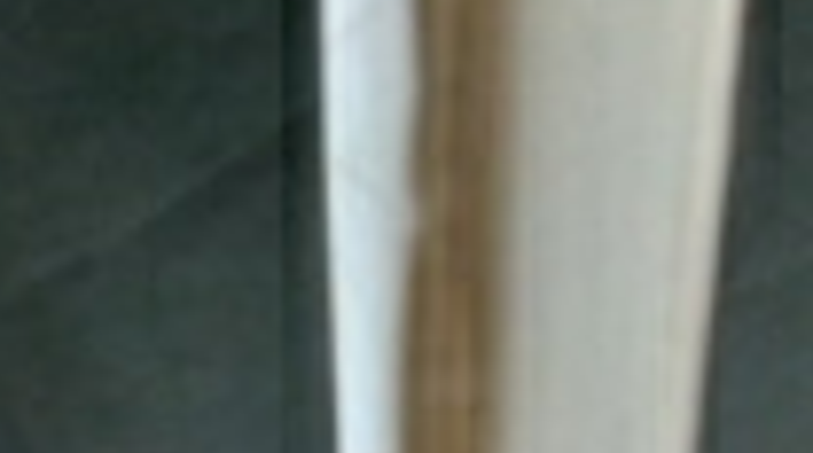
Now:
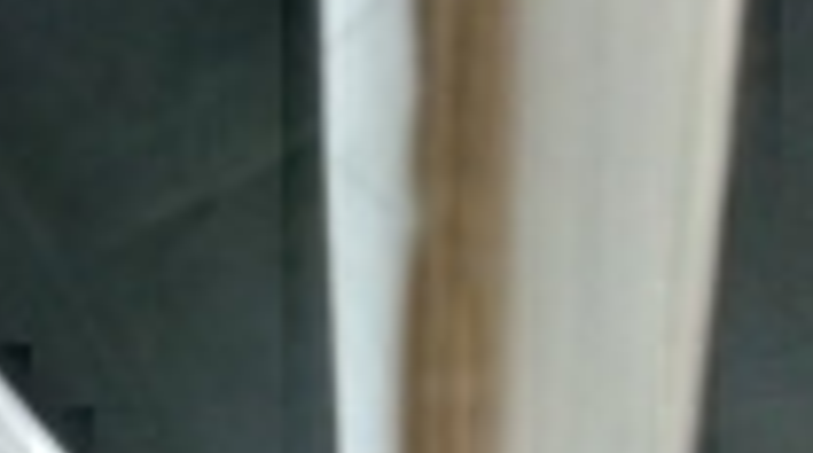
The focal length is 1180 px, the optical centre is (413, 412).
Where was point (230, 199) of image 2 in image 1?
[107, 257]
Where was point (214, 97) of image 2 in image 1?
[91, 166]
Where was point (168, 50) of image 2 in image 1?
[46, 126]
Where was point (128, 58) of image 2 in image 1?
[9, 135]
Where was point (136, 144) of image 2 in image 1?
[17, 212]
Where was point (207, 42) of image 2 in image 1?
[83, 118]
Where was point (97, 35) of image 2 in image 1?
out of view
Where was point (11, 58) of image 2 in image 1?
out of view
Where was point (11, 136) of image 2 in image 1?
out of view
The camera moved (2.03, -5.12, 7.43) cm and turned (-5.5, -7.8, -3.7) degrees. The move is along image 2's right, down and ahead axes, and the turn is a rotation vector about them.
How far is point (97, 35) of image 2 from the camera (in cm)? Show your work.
Same point in image 1: out of view, so can't triangulate
Estimated depth ≈ 57.1 cm
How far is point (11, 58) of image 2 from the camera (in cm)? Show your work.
Same point in image 1: out of view, so can't triangulate
Estimated depth ≈ 59.8 cm
